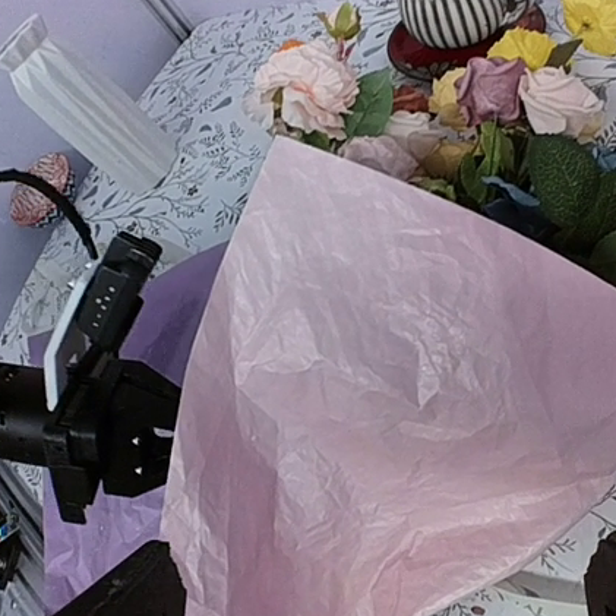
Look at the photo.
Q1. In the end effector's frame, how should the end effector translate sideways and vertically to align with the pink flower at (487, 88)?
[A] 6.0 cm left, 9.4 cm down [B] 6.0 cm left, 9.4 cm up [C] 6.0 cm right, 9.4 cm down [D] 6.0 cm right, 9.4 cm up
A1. D

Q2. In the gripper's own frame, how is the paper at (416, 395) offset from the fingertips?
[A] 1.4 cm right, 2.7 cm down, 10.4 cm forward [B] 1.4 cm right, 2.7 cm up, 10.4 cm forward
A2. A

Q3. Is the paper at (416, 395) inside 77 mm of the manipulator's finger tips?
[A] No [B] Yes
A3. A

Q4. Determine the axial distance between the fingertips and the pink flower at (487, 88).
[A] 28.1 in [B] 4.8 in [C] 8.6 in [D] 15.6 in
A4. C

